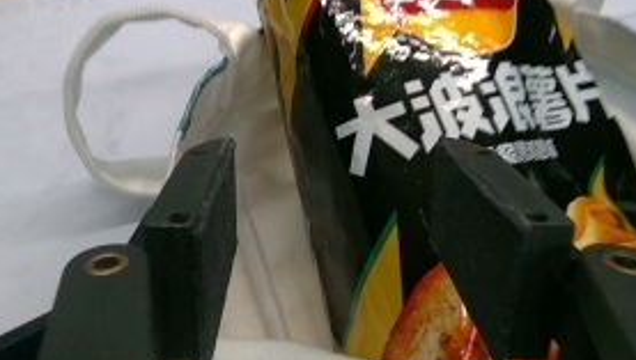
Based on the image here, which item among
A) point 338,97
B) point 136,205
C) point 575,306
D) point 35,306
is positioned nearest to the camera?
point 575,306

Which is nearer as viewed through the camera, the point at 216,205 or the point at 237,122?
the point at 216,205

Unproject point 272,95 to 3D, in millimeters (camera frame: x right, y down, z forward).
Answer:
(-20, -37, 216)

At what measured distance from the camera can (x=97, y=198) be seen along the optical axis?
0.233 m

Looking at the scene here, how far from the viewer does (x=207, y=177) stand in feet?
0.277

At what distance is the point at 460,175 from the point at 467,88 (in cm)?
8.2

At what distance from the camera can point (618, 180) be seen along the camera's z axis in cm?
16.9

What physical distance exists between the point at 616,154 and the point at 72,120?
0.200 metres

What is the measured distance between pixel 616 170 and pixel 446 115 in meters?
0.062

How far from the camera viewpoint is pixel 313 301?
0.702ft

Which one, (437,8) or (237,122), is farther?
(237,122)

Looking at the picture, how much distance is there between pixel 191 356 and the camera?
0.254ft

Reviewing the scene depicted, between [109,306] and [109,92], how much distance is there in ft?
0.805

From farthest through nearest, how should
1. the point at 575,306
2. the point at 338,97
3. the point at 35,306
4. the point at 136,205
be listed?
the point at 136,205
the point at 35,306
the point at 338,97
the point at 575,306

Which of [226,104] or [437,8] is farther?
[226,104]

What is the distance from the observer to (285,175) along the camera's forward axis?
24.5 cm

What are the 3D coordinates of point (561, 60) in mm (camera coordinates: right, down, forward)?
(84, -42, 175)

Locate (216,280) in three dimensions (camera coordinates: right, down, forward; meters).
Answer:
(-0.017, 0.017, 0.084)

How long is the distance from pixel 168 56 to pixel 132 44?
0.026m

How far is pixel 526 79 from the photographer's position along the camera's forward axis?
0.169 m

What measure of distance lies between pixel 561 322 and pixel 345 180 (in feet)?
0.296

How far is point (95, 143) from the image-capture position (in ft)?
0.830

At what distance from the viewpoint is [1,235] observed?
21.5 centimetres
